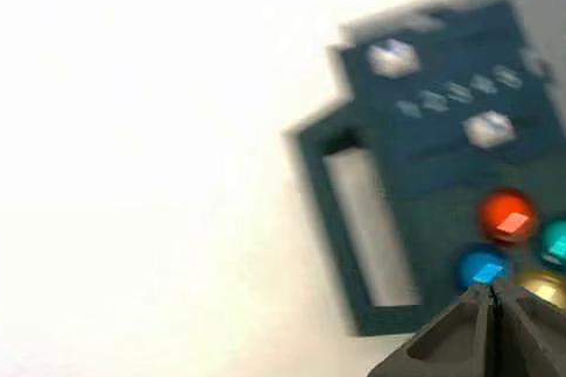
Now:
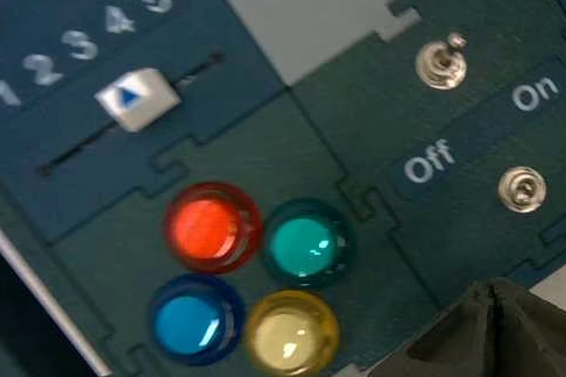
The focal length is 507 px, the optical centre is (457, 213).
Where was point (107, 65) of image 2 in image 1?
[472, 108]
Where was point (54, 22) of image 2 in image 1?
[449, 78]
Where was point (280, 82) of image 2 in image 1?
[565, 140]
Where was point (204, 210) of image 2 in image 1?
[506, 203]
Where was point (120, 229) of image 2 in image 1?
[452, 203]
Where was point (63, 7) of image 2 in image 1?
[456, 71]
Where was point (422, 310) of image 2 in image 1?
out of view
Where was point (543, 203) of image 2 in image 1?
out of view
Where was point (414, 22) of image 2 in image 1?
out of view
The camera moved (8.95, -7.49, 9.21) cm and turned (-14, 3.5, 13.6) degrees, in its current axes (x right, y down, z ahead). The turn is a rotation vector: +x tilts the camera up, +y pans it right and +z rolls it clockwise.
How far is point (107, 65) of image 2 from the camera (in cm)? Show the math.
Same point in image 1: (472, 108)
Lens distortion: small
Corrected for the turn = (472, 108) rotated by (14, -3.5, -13.6) degrees = (398, -27)
Parallax in x = 398 - 107 = 291 px
Pixels from centre = 398 - 457 = -59 px
Depth = (focal length · move right - pixels from centre · move ahead) / parallax = (507 · 8.95 - (-59) · 9.21) / 291 = (4537.65 - (-543.39)) / 291 = 5081.04 / 291 = 17.5 cm
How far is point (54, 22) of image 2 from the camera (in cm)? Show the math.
Same point in image 1: (449, 78)
Lens distortion: too large to triangulate
Estimated depth ≈ 17.0 cm
